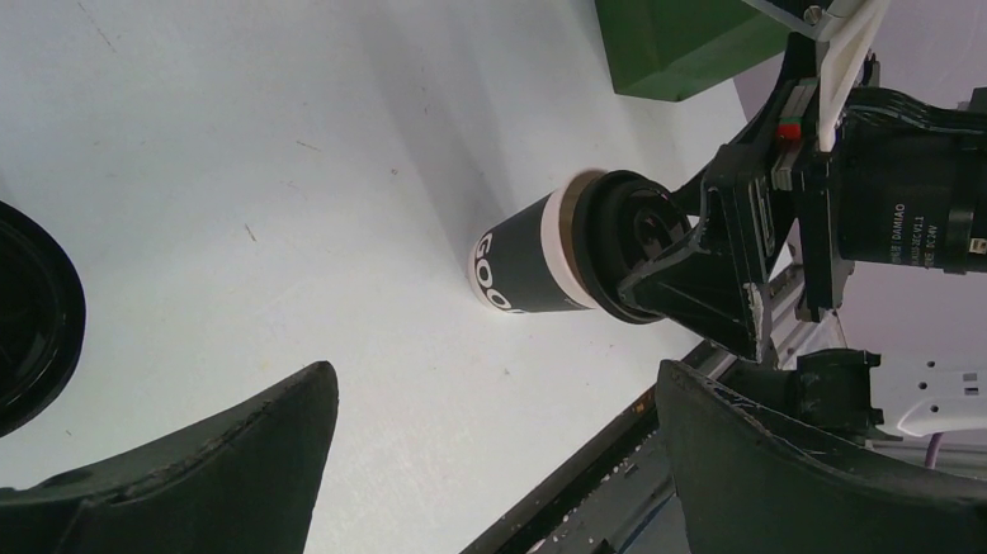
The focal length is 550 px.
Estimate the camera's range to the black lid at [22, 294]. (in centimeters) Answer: 18.9
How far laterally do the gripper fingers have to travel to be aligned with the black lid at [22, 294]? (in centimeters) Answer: left 16.6
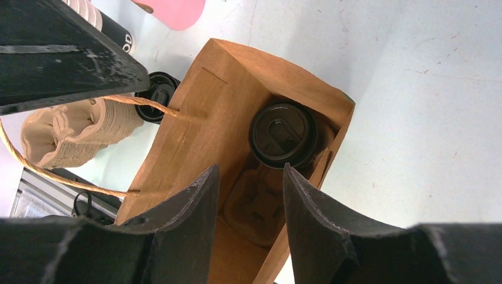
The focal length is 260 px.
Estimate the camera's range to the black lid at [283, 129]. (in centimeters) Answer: 30.0
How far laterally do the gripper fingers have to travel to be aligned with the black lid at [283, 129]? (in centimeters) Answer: right 3.7
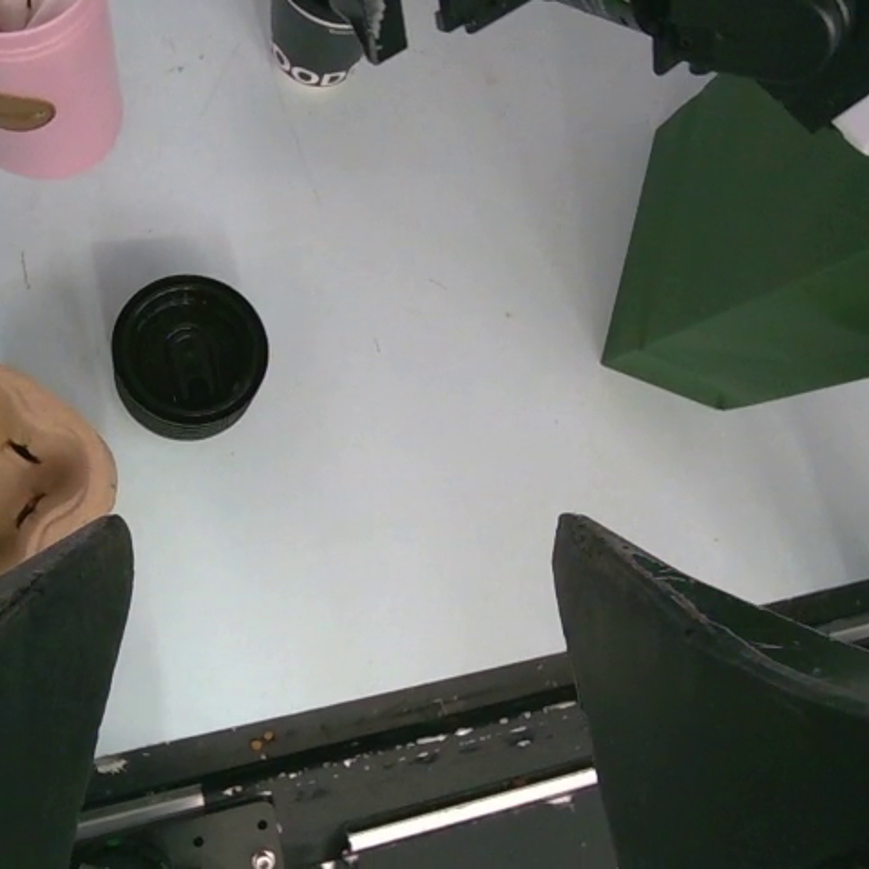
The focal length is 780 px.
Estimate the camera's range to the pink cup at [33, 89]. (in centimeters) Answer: 41.8
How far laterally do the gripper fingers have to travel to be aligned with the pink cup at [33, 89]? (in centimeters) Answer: left 16.8
